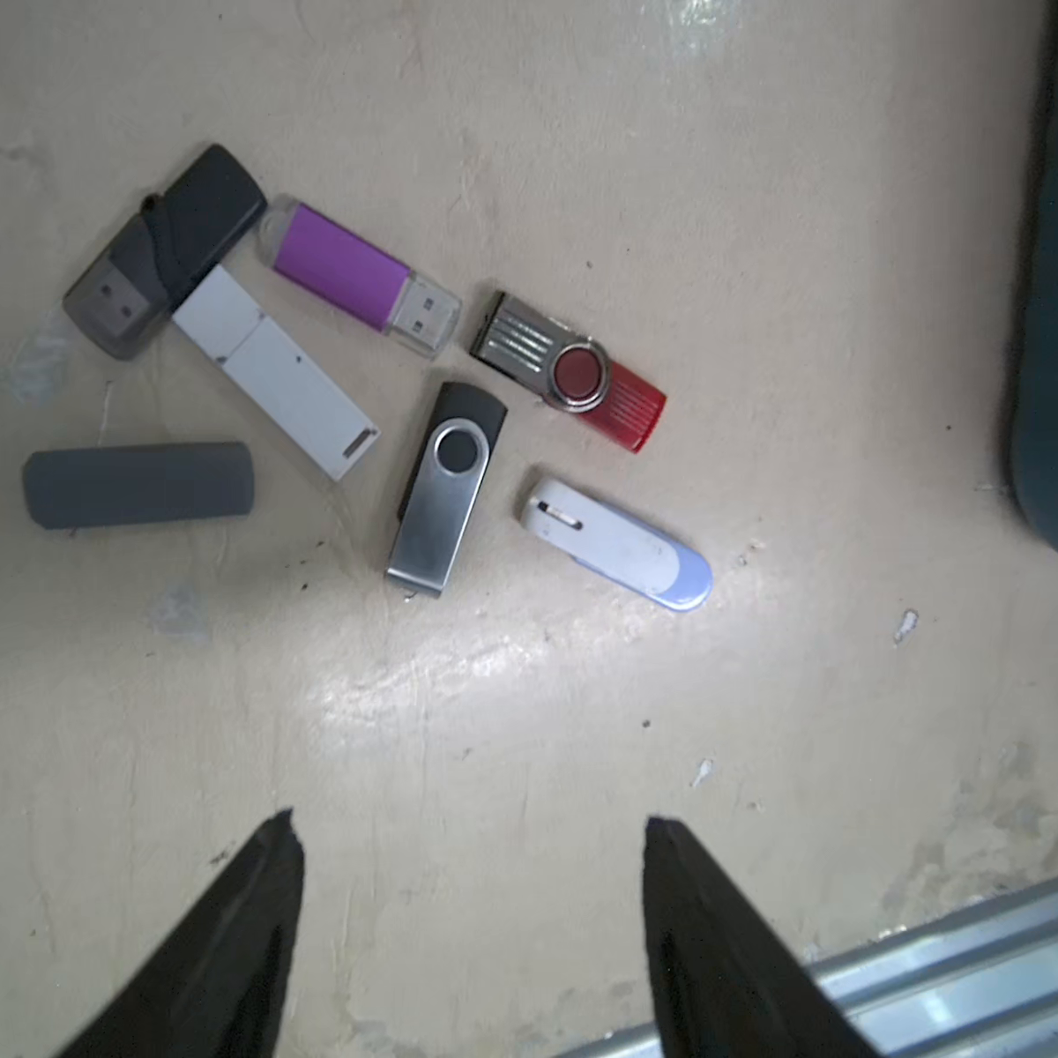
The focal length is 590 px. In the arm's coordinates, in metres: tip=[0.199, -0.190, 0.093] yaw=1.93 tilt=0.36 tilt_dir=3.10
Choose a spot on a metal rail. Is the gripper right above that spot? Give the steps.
Metal rail: pixel (1031, 935)
Where the gripper would land: (444, 657)
Gap right in the image ≈ 0.222 m
Gap up in the image ≈ -0.117 m
Image right, in the arm's axes = (cos(yaw), sin(yaw)) = (cos(1.93), sin(1.93)) = (-0.352, 0.936)
Image up, in the arm's axes = (-sin(yaw), cos(yaw)) = (-0.936, -0.352)
Move = gap right · image right + gap up · image up = 0.222 · (-0.352, 0.936) + (-0.117) · (-0.936, -0.352) = (0.031, 0.249) m
Target = tip + move = (0.199, -0.190) + (0.031, 0.249) = (0.230, 0.059) m
Length of the move = √(0.031² + 0.249²) = 0.251 m
Lined up (within 0.02 m)? 0.251 ≥ 0.02, so no
